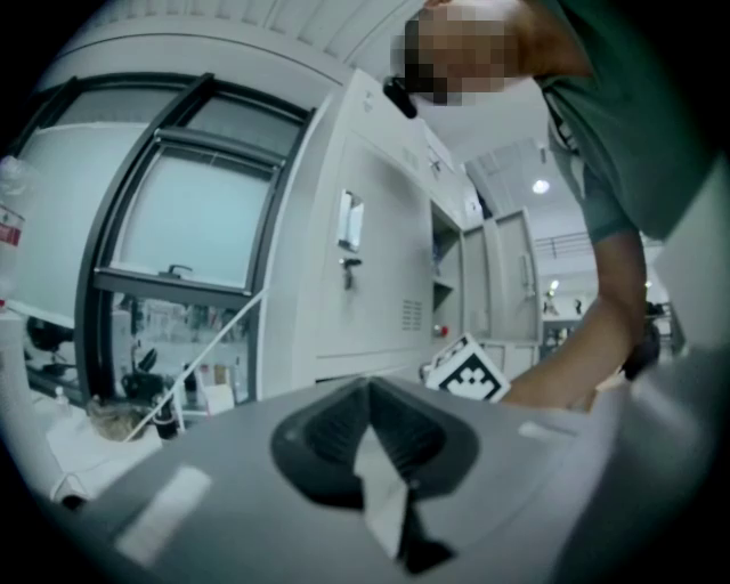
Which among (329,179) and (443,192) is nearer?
(329,179)

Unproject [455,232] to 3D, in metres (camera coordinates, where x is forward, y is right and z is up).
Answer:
(0.627, 0.361, 0.239)

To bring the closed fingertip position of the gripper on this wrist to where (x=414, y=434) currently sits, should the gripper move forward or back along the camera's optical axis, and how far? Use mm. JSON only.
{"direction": "back", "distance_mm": 49}

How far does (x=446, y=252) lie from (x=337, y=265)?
0.576 m

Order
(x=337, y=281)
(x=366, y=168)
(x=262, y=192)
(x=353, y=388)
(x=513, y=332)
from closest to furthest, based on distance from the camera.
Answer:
(x=353, y=388), (x=337, y=281), (x=366, y=168), (x=513, y=332), (x=262, y=192)

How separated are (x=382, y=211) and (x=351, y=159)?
121mm

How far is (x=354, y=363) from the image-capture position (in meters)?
0.257

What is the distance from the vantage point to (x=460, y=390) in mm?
141

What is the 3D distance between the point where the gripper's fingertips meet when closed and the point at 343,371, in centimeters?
15.5

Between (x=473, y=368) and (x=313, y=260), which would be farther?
(x=313, y=260)

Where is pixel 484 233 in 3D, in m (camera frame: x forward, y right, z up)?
(0.525, 0.421, 0.207)

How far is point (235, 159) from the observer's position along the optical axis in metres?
0.688

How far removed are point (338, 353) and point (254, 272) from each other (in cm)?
78.7

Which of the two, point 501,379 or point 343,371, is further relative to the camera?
point 343,371

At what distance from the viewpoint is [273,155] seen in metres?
0.781

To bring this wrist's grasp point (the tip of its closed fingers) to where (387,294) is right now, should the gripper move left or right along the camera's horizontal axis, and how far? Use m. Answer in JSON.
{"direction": "right", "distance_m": 0.031}

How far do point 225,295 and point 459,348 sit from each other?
0.913 metres

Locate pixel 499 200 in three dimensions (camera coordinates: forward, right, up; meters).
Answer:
(4.412, 4.358, 2.994)

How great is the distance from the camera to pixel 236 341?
2.137 ft

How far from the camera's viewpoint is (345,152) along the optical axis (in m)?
0.275

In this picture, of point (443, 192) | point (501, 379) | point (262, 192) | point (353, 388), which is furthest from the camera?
point (262, 192)

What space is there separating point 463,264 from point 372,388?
630 mm

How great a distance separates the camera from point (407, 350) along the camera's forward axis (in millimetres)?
337

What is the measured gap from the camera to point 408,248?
36.5 cm

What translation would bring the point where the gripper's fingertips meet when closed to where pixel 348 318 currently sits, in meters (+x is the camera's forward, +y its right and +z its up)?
(0.147, -0.034, 0.012)

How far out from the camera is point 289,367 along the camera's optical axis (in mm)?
208

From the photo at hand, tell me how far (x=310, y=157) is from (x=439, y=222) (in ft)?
1.648
